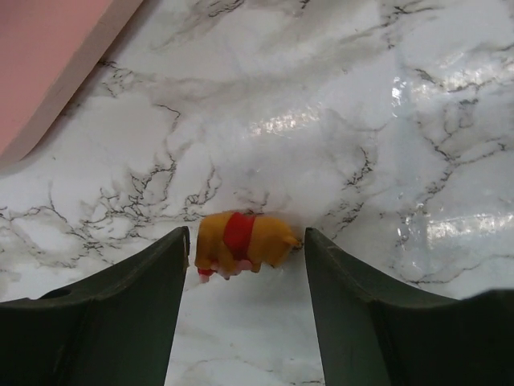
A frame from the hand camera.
<question>What's the grasp width for the orange-brown figurine near x=236, y=241?</question>
<answer>2.7 cm</answer>
<question>longest dimension the orange-brown figurine near x=236, y=241</question>
<answer>Estimated 4.7 cm.</answer>
<question>What depth would a depth sensor at the camera report for the orange-brown figurine near x=236, y=241?</question>
<answer>14.7 cm or so.</answer>
